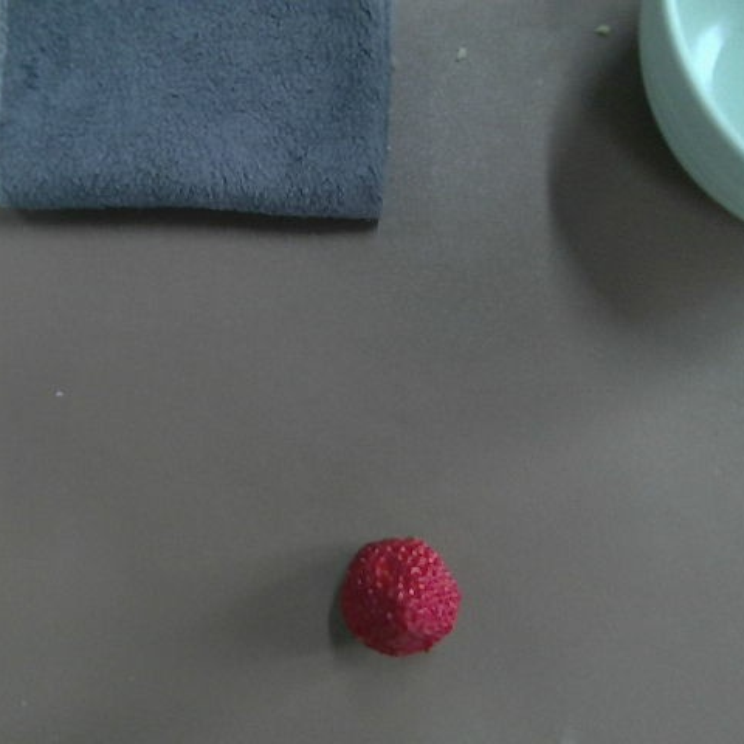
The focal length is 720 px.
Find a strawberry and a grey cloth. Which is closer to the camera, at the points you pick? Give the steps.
Strawberry: at (399, 597), depth ≈ 18.3 cm
Grey cloth: at (203, 104), depth ≈ 21.7 cm
Depths: 18.3 < 21.7
Closer to the camera: strawberry
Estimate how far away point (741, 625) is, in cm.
21.0
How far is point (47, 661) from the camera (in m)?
0.212
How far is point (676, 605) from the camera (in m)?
0.211
